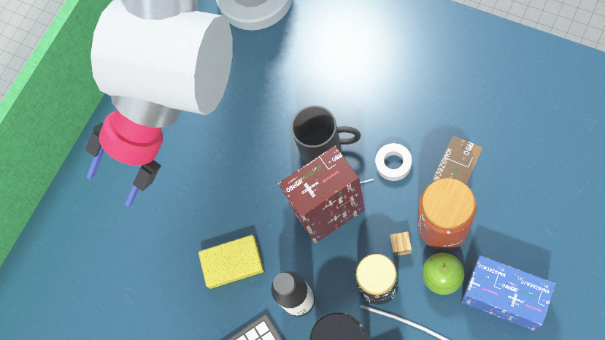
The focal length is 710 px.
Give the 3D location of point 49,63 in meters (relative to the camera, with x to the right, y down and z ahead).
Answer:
(-0.405, -0.170, 1.131)

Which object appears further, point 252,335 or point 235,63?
point 235,63

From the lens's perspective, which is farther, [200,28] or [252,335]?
[252,335]

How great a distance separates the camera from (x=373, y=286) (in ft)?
3.377

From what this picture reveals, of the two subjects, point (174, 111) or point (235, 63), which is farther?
point (235, 63)

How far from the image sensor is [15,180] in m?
1.167

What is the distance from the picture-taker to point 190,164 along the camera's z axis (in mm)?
1238

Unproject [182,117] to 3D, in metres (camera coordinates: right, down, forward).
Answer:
(-0.215, -0.094, 1.269)

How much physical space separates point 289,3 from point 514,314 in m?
0.674

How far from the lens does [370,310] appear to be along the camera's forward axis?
1111mm

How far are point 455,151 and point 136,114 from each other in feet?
1.942

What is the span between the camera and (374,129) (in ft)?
3.981

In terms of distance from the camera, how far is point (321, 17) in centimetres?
129.9

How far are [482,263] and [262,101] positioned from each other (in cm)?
47.9

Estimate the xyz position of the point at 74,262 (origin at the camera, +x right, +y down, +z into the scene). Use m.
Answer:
(-0.391, 0.158, 1.207)

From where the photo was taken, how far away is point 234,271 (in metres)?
1.136

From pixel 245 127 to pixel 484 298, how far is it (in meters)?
0.501

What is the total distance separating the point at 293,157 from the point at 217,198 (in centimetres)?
15.0

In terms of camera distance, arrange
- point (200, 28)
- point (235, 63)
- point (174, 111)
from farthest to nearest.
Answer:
point (235, 63)
point (174, 111)
point (200, 28)

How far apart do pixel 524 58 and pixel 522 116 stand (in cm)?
11.0

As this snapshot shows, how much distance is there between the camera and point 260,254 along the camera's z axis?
3.821ft

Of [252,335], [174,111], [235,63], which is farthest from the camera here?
[235,63]

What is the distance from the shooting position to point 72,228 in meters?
1.228
